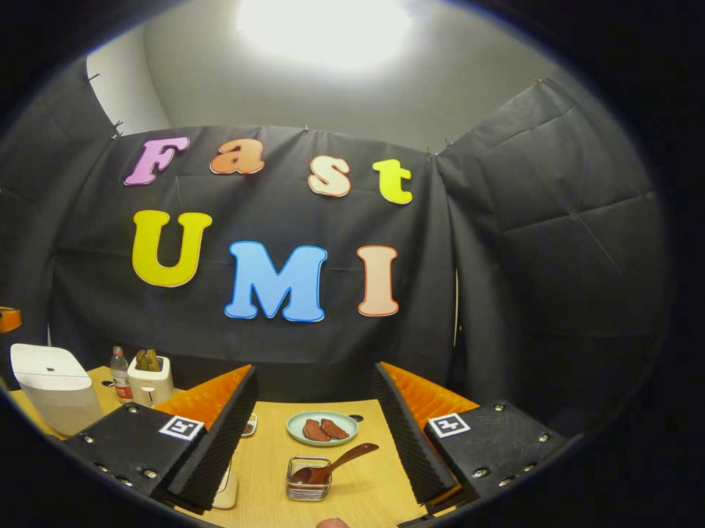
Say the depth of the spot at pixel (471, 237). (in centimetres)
92.4 centimetres.
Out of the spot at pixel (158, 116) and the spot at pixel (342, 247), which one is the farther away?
The spot at pixel (158, 116).
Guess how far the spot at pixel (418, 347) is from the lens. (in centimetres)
85.5 centimetres.
